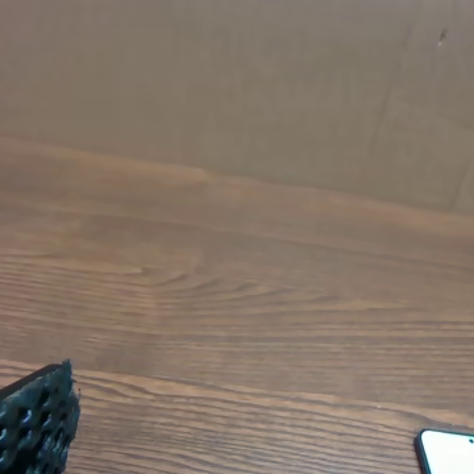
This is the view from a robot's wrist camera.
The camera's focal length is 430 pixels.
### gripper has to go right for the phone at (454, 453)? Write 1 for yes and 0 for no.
1

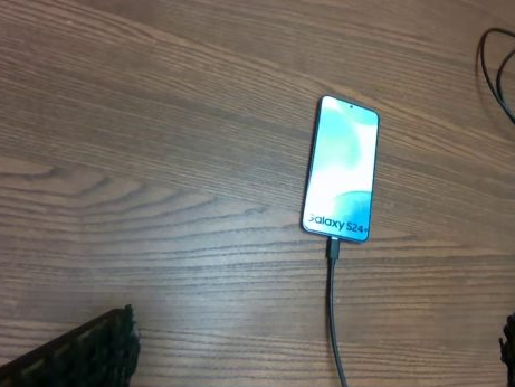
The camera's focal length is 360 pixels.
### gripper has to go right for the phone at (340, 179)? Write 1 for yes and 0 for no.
1

